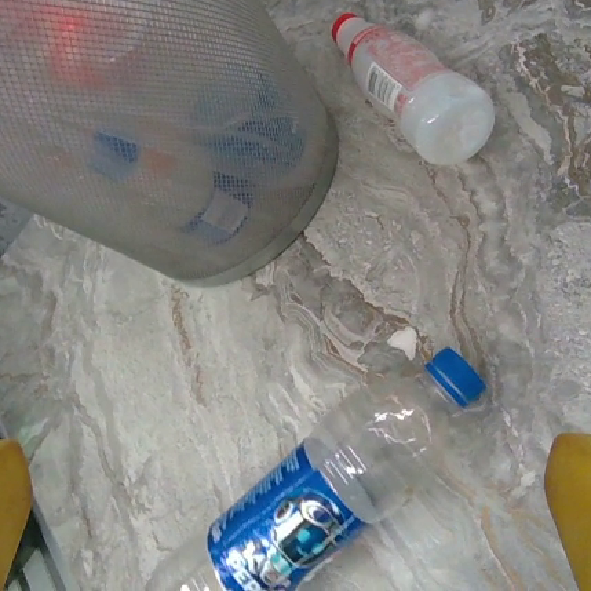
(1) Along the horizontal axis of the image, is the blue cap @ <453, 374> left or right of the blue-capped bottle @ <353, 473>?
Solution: Right.
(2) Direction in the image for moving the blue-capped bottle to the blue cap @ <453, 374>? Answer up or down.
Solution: Up.
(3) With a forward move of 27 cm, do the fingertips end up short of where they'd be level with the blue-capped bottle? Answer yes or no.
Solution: No.
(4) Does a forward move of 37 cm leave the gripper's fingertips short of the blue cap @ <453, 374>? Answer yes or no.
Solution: No.
